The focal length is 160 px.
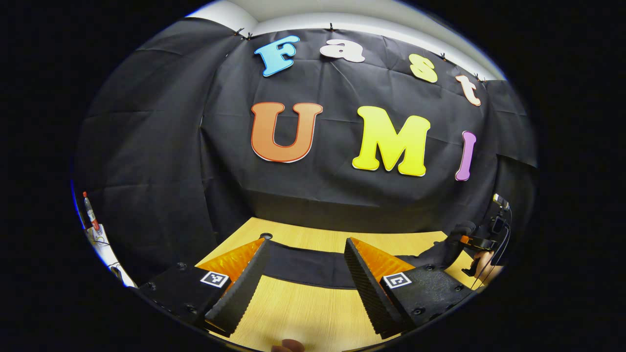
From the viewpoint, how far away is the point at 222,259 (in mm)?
89

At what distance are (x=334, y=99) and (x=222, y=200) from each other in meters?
0.779

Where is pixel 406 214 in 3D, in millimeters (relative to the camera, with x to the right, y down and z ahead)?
(440, 183, 615)

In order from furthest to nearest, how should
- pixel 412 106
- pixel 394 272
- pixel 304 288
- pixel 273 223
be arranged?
pixel 273 223, pixel 412 106, pixel 304 288, pixel 394 272

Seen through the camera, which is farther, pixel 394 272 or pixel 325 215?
pixel 325 215

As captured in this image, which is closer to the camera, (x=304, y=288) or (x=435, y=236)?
(x=304, y=288)

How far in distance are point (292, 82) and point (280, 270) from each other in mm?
847

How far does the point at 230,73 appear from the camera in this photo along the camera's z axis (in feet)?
1.919

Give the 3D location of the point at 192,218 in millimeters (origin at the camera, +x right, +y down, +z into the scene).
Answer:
(-605, 226, 605)

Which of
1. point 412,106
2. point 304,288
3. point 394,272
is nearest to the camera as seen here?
point 394,272

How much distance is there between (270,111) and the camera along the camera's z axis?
2.042 feet

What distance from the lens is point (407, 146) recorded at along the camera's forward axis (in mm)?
555

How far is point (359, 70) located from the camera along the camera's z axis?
0.524 meters

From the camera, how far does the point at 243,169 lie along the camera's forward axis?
0.676 meters

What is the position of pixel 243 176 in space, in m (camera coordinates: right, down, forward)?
(-0.317, -0.018, 0.680)

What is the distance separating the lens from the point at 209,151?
2.204ft

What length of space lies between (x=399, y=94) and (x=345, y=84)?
0.250 meters

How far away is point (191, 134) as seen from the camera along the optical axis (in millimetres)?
578

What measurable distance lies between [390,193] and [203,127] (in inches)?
38.22

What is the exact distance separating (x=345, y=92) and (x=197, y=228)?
40.54 inches

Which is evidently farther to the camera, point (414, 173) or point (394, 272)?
point (414, 173)

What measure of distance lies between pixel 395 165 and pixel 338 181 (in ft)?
0.839

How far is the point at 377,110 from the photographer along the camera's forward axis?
54.4cm
